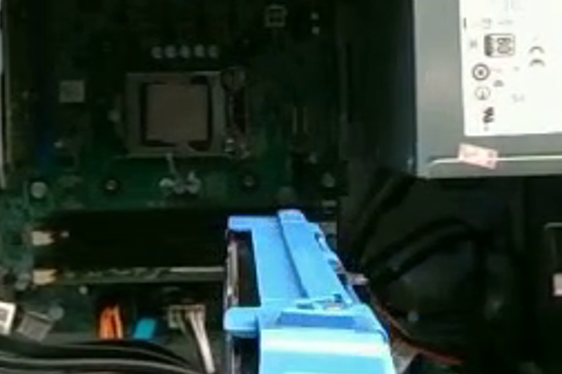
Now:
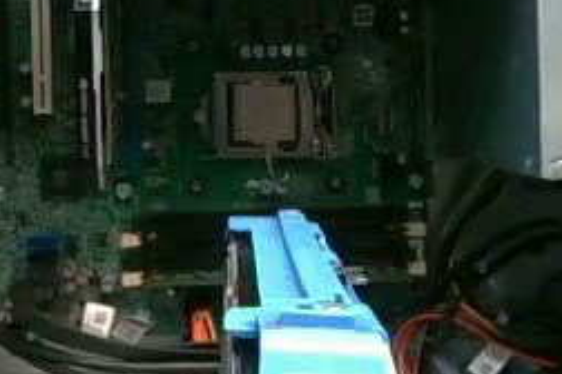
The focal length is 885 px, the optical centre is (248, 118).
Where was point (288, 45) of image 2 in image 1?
[201, 46]
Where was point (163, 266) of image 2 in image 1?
[75, 263]
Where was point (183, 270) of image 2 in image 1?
[95, 268]
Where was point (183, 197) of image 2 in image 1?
[98, 195]
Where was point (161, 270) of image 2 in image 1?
[73, 268]
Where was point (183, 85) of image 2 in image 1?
[97, 85]
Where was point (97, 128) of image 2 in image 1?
out of view
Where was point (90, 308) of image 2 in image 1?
out of view
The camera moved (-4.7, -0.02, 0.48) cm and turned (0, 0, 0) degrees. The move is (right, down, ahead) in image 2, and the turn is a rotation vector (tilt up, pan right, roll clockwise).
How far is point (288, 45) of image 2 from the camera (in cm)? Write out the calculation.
Same point in image 1: (201, 46)
Lens distortion: small
Without the rotation = (201, 46) rotated by (0, 0, 0) degrees = (201, 46)
Parallax in x = 201 − 288 = -87 px
Pixels from centre = 201 − 248 = -47 px
Depth = (focal length × move right − pixels from centre × move ahead) ÷ parallax = (885 × (-4.7) − (-47) × 0.48) ÷ (-87) = (-4159.5 − (-22.56)) ÷ (-87) = -4136.94 ÷ (-87) = 47.6 cm
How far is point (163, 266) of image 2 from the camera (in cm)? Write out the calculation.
Same point in image 1: (75, 263)
Lens distortion: small
Without the rotation = (75, 263) rotated by (0, 0, 0) degrees = (75, 263)
Parallax in x = 75 − 163 = -88 px
Pixels from centre = 75 − 248 = -173 px
Depth = (focal length × move right − pixels from centre × move ahead) ÷ parallax = (885 × (-4.7) − (-173) × 0.48) ÷ (-88) = (-4159.5 − (-83.04)) ÷ (-88) = -4076.46 ÷ (-88) = 46.3 cm
